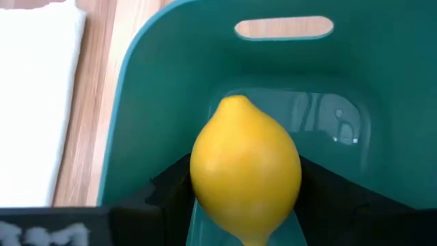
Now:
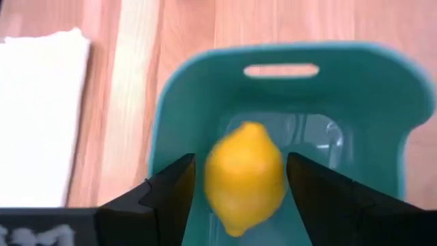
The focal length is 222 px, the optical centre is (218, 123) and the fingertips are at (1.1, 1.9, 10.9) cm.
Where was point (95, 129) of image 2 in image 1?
[88, 113]
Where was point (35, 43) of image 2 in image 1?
[25, 15]
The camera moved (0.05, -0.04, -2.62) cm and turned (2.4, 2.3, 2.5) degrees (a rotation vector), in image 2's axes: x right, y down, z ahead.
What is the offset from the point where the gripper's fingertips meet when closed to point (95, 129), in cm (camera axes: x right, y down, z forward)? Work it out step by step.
In image 1: (88, 113)
Lens distortion: small
With the camera's turn undone = (88, 113) rotated by (-2.4, -2.3, -2.5) degrees = (76, 128)
Parallax in x = 76 - 95 = -19 px
Pixels from centre = 76 - 218 = -142 px
Depth = (focal length · move right - pixels from centre · move ahead) / parallax = (222 · 0.05 - (-142) · (-2.62)) / (-19) = (11.1 - 372.04) / (-19) = -360.94 / (-19) = 19.0 cm
Right of the camera = (x - centre x) · depth / focal length = (95 - 218) · 19.0 / 222 = -10.5 cm
Down from the camera = (y - centre y) · depth / focal length = (129 - 123) · 19.0 / 222 = 0.5 cm
Offset = (right, down, depth) - fingertips = (-10.5, 0.5, 19.0) - (1.1, 1.9, 10.9) = (-11.6, -1.4, 8.1) cm
If I closed now, would that point be between the fingertips? no
